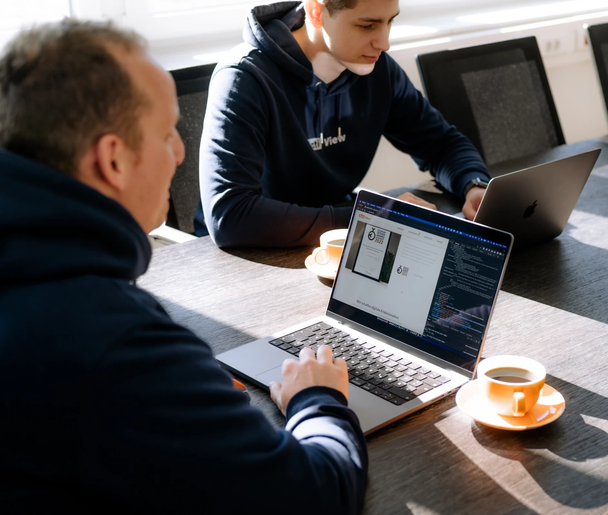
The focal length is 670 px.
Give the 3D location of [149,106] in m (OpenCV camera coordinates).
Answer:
(-0.15, -0.14, 0.63)

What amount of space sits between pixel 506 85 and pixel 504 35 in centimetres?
94

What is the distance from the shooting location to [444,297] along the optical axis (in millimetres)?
948

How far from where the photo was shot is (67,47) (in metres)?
0.59

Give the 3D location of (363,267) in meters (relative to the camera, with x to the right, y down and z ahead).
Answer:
(0.09, 0.02, 1.05)

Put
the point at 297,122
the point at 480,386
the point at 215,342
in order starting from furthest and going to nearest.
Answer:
the point at 297,122, the point at 215,342, the point at 480,386

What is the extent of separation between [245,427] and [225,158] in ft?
3.10

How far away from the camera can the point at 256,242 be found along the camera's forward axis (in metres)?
1.41

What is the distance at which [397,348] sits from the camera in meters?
1.00

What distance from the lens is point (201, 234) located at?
174 centimetres

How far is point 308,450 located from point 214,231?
793 mm

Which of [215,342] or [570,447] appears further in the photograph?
[215,342]

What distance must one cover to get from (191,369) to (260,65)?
116 centimetres

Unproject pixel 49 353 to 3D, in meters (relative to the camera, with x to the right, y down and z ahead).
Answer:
(-0.20, 0.08, 0.54)

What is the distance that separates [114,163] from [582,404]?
0.64 meters

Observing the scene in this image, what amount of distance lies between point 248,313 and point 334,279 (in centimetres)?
16

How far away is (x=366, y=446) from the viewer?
75 cm

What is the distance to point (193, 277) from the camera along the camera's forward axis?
127cm

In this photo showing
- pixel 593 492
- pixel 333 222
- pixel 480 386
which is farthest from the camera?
pixel 333 222

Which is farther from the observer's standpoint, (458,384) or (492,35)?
(492,35)

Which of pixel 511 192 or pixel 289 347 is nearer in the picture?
pixel 289 347

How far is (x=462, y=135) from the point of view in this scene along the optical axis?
6.36ft

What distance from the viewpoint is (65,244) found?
578mm
